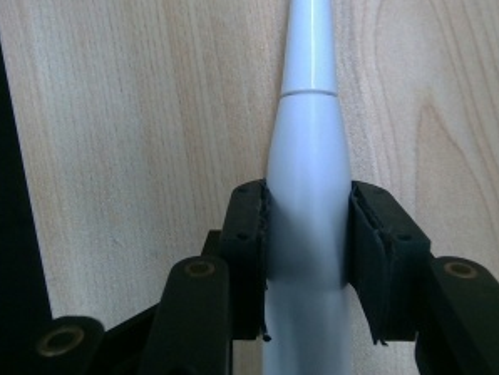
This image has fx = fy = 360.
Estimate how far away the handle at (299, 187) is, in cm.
9.2
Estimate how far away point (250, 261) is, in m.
0.074
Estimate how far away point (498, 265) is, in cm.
11.5
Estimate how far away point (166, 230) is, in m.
0.115
